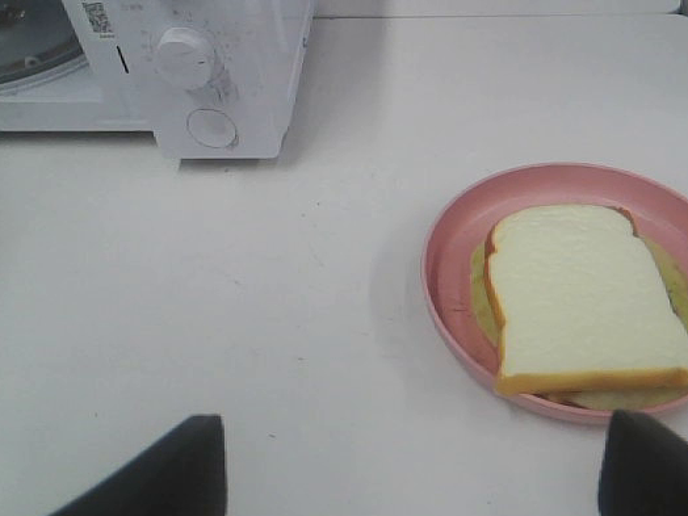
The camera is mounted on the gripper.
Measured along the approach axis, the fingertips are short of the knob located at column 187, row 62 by 14.3 inches.
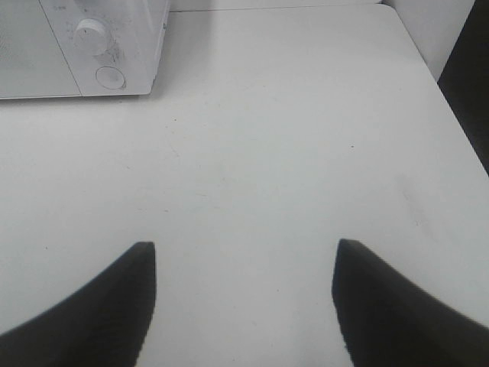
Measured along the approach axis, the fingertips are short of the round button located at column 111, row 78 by 16.1 inches.
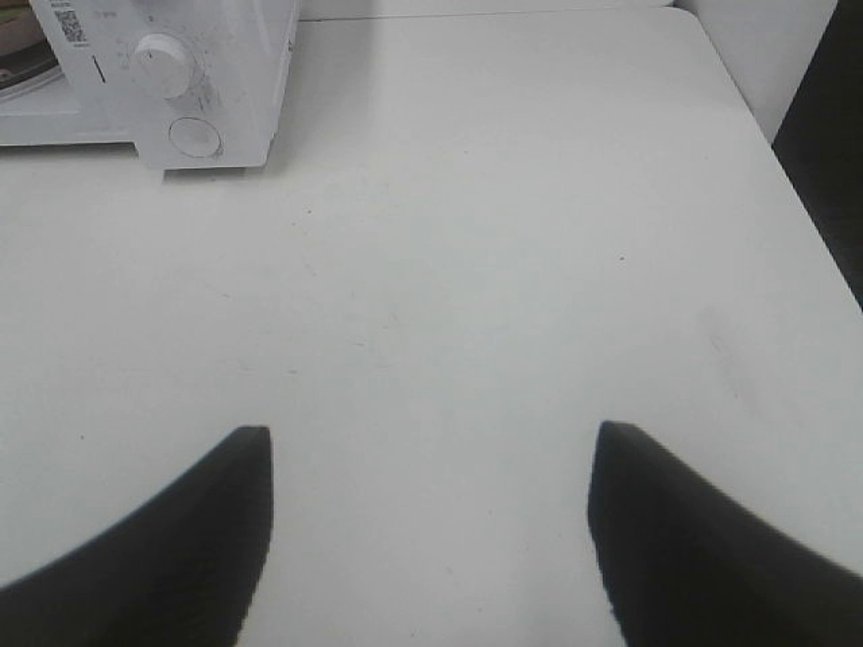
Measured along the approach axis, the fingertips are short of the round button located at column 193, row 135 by 15.8 inches.
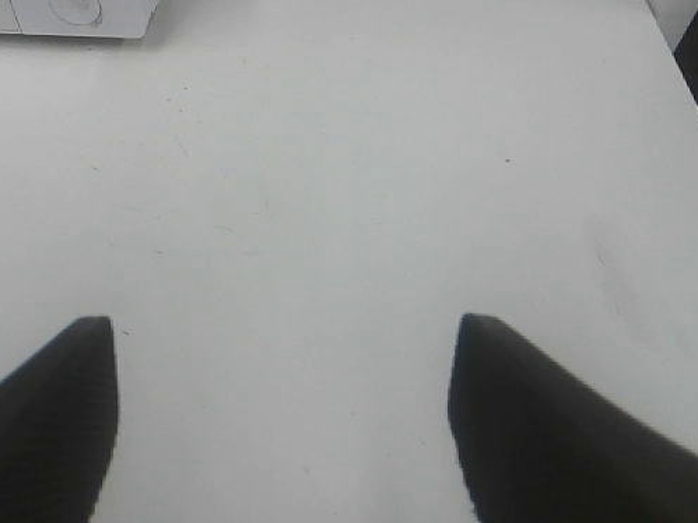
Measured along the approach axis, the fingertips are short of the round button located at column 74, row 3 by 16.3 inches.
